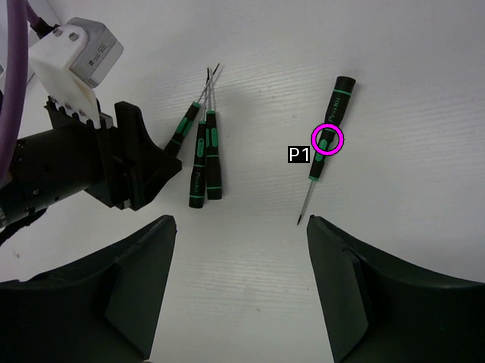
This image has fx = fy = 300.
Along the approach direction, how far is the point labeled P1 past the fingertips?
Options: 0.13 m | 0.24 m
0.13 m
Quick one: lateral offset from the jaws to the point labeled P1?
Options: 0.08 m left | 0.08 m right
0.08 m right
